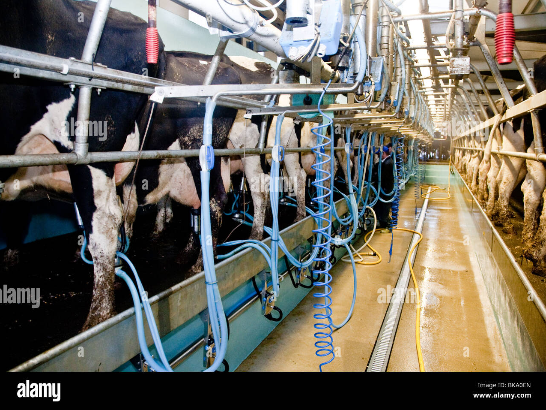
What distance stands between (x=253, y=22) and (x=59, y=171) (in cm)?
149

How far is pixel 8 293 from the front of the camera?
1863 millimetres

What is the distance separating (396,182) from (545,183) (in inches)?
85.9

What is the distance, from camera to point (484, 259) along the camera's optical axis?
428 cm

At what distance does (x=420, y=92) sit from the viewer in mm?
7536

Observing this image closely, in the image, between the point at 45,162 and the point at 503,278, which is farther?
the point at 503,278

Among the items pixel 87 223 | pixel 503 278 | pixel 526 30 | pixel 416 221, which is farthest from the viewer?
pixel 416 221

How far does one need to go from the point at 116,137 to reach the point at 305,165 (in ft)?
10.8

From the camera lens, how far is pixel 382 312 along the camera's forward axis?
10.5 feet

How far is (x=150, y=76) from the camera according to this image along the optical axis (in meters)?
1.77

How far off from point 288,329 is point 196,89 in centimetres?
210

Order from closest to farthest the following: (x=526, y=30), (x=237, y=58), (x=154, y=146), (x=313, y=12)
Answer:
(x=313, y=12) < (x=154, y=146) < (x=237, y=58) < (x=526, y=30)

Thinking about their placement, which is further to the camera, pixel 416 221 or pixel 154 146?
pixel 416 221

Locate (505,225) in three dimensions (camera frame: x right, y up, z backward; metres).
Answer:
(3.01, -0.26, -4.40)

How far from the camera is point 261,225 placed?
3452 mm

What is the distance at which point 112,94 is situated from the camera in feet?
5.97

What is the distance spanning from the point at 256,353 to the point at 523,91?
492 centimetres

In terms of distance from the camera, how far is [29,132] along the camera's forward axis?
1.71m

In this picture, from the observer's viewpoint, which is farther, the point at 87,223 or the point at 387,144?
the point at 387,144

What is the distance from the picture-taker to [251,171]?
3.76 m

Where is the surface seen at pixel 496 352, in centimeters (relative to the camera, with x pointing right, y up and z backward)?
(169, -112, -258)

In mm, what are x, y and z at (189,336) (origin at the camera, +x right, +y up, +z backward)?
(-470, -742, -1923)

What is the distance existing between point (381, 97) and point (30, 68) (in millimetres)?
2086
